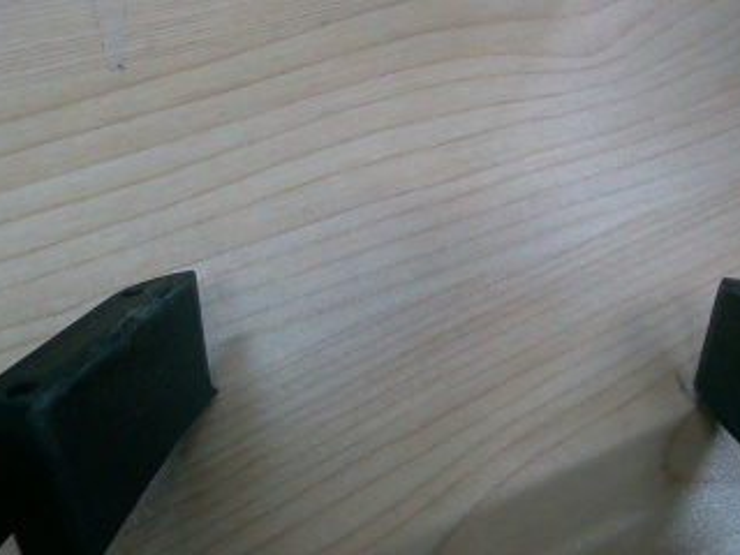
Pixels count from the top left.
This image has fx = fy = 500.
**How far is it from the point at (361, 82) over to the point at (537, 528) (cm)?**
10.9 cm

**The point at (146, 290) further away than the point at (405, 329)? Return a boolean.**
False

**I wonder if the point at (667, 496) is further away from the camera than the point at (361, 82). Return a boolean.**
False

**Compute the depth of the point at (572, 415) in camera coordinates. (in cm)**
9.4 cm

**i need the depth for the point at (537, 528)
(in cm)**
8.7 cm

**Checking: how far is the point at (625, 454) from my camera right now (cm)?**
9.1 cm

